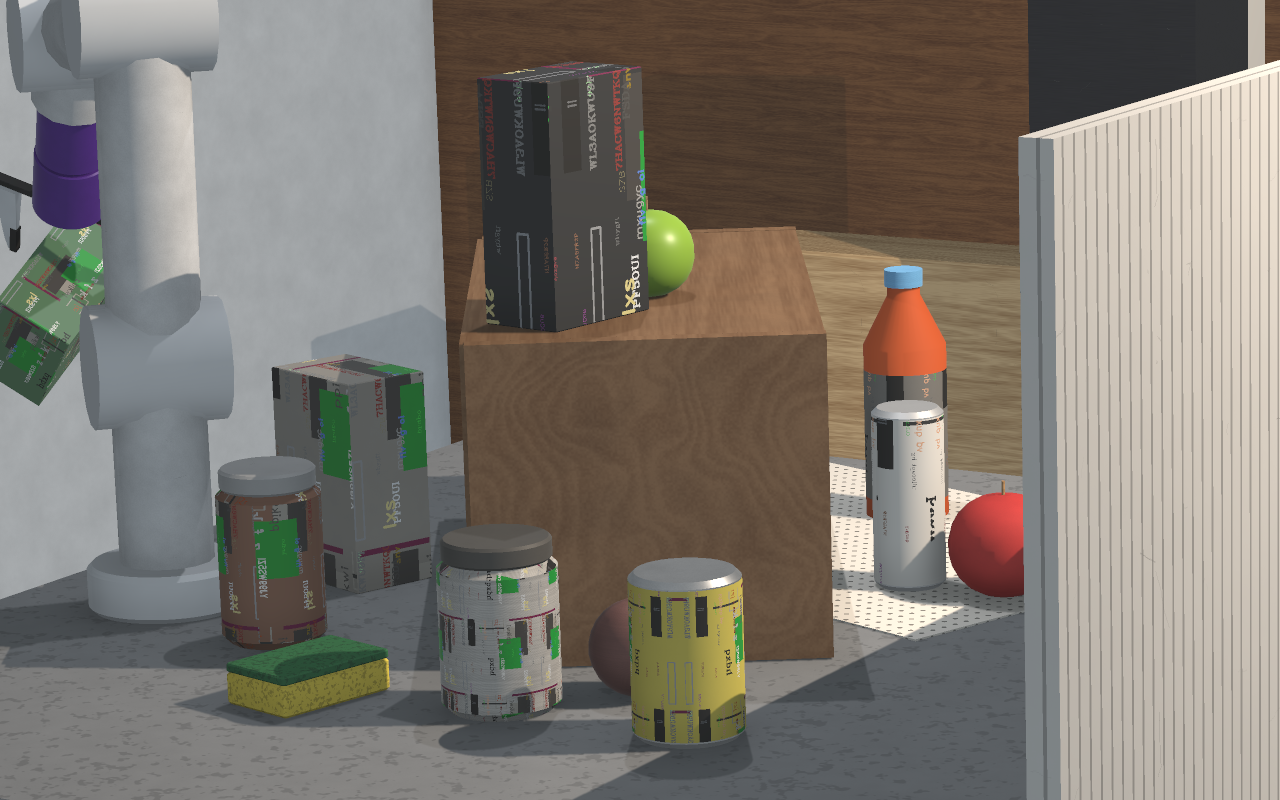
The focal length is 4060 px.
The can at pixel (686, 652) sits 259 cm from the camera.
The box at pixel (563, 195) sits 279 cm from the camera.
The surface at (679, 719) sits 260 cm from the camera.
The surface at (325, 595) sits 290 cm from the camera.
